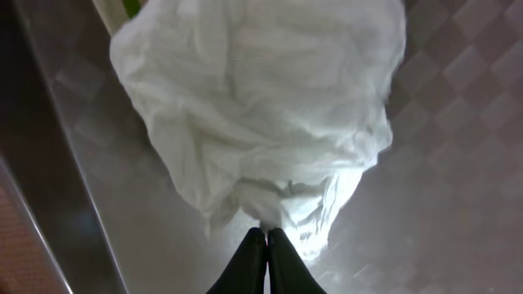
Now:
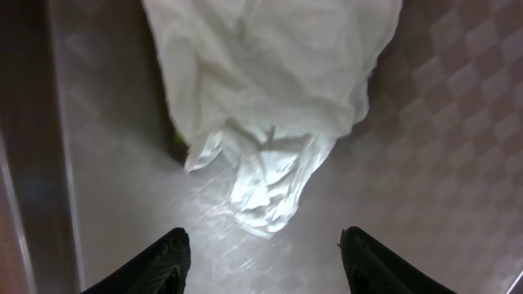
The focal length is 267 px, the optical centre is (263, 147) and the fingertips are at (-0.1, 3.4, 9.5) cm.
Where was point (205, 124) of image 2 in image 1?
[213, 195]
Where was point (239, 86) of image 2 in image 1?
[241, 145]
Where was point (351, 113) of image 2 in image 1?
[372, 143]
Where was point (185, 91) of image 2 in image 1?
[187, 164]
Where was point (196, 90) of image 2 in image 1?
[198, 159]
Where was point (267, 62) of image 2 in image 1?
[265, 113]
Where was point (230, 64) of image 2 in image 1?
[226, 126]
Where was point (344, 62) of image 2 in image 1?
[351, 94]
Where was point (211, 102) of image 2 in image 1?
[215, 170]
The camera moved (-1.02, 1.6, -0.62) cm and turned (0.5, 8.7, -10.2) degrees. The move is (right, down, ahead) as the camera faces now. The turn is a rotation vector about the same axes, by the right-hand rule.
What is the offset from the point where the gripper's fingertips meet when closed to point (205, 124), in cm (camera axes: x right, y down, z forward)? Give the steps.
In image 1: (213, 195)
Lens distortion: small
With the camera's turn undone = (213, 195) rotated by (-0.5, -8.7, 10.2) degrees = (161, 186)
Parallax in y = 186 - 124 = 62 px
Pixels from centre = 186 - 147 = 39 px
Depth = (focal length * move down - pixels from centre * move ahead) / parallax = (267 * 1.6 - 39 * (-0.62)) / 62 = (427.2 - (-24.18)) / 62 = 451.38 / 62 = 7.3 cm
Right of the camera = (x - centre x) * depth / focal length = (205 - 263) * 7.3 / 267 = -1.6 cm
Down from the camera = (y - centre y) * depth / focal length = (124 - 147) * 7.3 / 267 = -0.6 cm
From the fingertips = (right, down, depth) - fingertips = (-1.6, -0.6, 7.3) - (-0.1, 3.4, 9.5) = (-1.5, -4.0, -2.2) cm
Is that point where the fingertips would close? no
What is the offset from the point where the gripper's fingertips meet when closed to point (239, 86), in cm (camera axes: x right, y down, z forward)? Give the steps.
In image 1: (241, 145)
Lens distortion: small
With the camera's turn undone = (241, 145) rotated by (-0.5, -8.7, 10.2) degrees = (200, 140)
Parallax in y = 140 - 86 = 54 px
Pixels from centre = 140 - 147 = -7 px
Depth = (focal length * move down - pixels from centre * move ahead) / parallax = (267 * 1.6 - (-7) * (-0.62)) / 54 = (427.2 - 4.34) / 54 = 422.86 / 54 = 7.8 cm
Right of the camera = (x - centre x) * depth / focal length = (239 - 263) * 7.8 / 267 = -0.7 cm
Down from the camera = (y - centre y) * depth / focal length = (86 - 147) * 7.8 / 267 = -1.8 cm
From the fingertips = (right, down, depth) - fingertips = (-0.7, -1.8, 7.8) - (-0.1, 3.4, 9.5) = (-0.6, -5.2, -1.7) cm
Is that point where the fingertips would close? no
